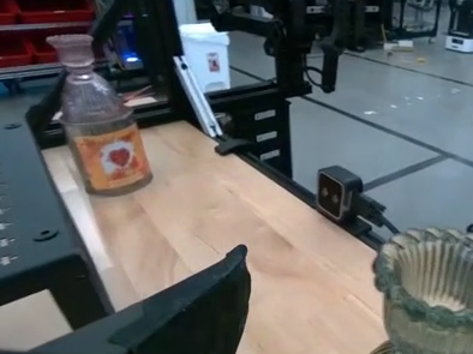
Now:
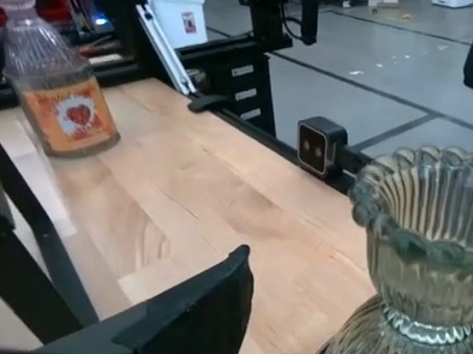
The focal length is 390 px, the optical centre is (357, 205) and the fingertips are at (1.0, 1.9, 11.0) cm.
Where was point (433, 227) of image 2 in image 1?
[435, 288]
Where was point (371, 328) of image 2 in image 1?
out of view
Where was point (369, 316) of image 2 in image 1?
out of view
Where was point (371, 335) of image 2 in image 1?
out of view
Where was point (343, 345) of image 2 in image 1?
out of view
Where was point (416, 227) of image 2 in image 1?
[421, 290]
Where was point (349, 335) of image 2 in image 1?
out of view
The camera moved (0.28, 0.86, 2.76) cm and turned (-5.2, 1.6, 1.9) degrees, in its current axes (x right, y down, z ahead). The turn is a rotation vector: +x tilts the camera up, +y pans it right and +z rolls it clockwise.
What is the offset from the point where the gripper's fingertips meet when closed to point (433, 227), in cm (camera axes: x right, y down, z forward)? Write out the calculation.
Same point in image 1: (435, 288)
Lens distortion: small
Without the rotation = (435, 288) rotated by (5.2, -1.6, -1.9) degrees = (425, 249)
Shift in y = 249 - 227 = 22 px
Pixels from centre = 249 - 205 = 44 px
Depth = (focal length * move down - pixels from centre * move ahead) / shift = (390 * 0.86 - 44 * 2.76) / 22 = (335.4 - 121.44) / 22 = 213.96 / 22 = 9.7 cm
Right of the camera = (x - centre x) * depth / focal length = (433 - 357) * 9.7 / 390 = 1.9 cm
Down from the camera = (y - centre y) * depth / focal length = (227 - 205) * 9.7 / 390 = 0.5 cm
From the fingertips = (right, down, depth) - fingertips = (1.9, 0.5, 9.7) - (1.0, 1.9, 11.0) = (0.9, -1.4, -1.3) cm
Would the fingertips close on that exact spot? maybe
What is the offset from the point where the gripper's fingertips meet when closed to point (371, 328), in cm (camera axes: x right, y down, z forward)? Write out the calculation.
Same point in image 1: out of view, so can't triangulate
Estimated depth ≈ 9.3 cm
Right of the camera = (x - centre x) * depth / focal length = (371 - 357) * 9.3 / 390 = 0.3 cm
Down from the camera = (y - centre y) * depth / focal length = (328 - 205) * 9.3 / 390 = 2.9 cm
From the fingertips = (right, down, depth) - fingertips = (0.3, 2.9, 9.3) - (1.0, 1.9, 11.0) = (-0.7, 1.0, -1.7) cm
Would the fingertips close on that exact spot? yes
